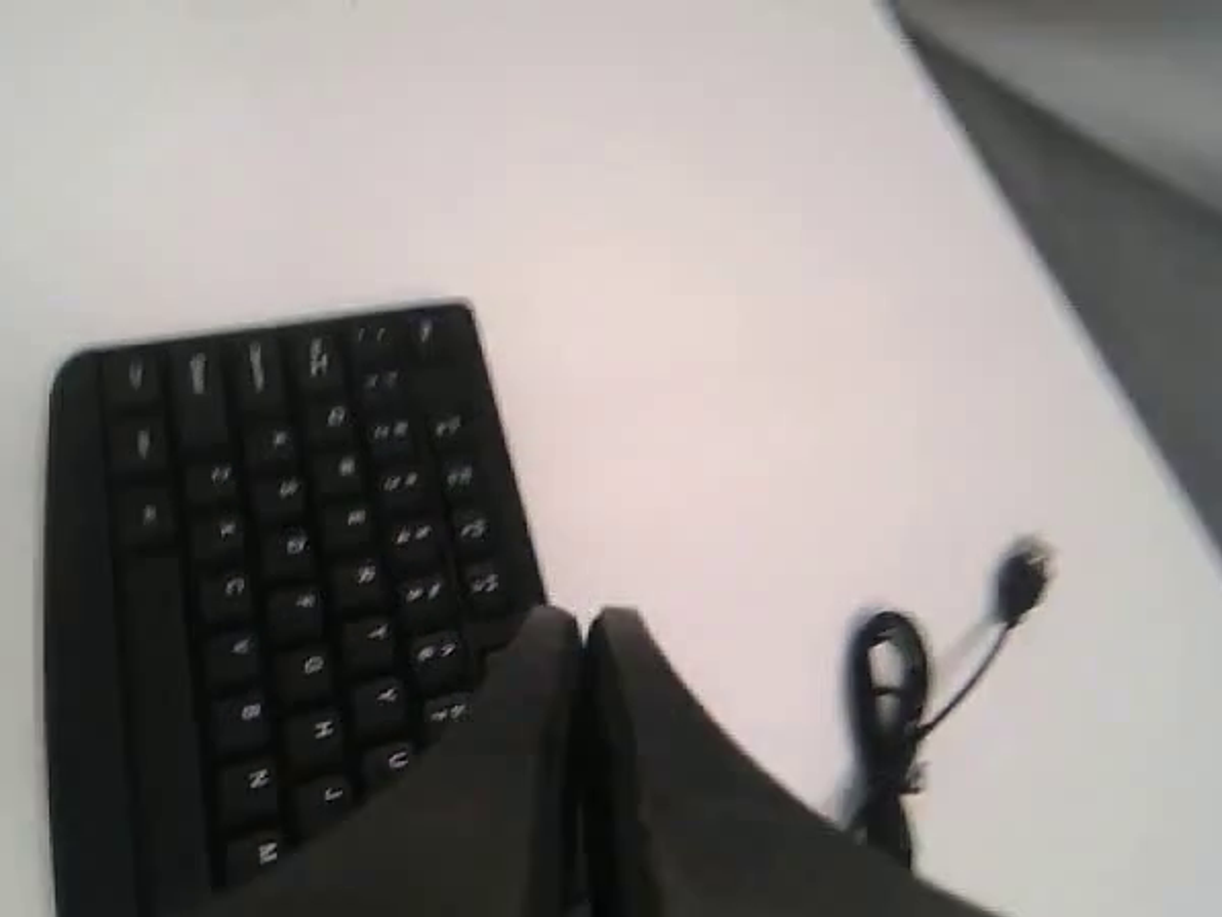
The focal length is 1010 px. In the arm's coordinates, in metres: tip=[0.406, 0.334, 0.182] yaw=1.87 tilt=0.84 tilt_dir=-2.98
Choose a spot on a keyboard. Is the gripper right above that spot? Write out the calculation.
Keyboard: pixel (265, 577)
Spot straight below the gripper: (449, 878)
Gap right in the picture ≈ -0.063 m
Gap up in the picture ≈ 0.082 m
Picture right, in the arm's axes = (cos(yaw), sin(yaw)) = (cos(1.87), sin(1.87)) = (-0.295, 0.956)
Picture up, in the arm's axes = (-sin(yaw), cos(yaw)) = (-0.956, -0.295)
Move = gap right · picture right + gap up · picture up = -0.063 · (-0.295, 0.956) + 0.082 · (-0.956, -0.295) = (-0.060, -0.084) m
Target = tip + move = (0.406, 0.334) + (-0.060, -0.084) = (0.346, 0.250) m
Length of the move = √((-0.060)² + (-0.084)²) = 0.103 m
Lined up (within 0.02 m)? 0.103 ≥ 0.02, so no
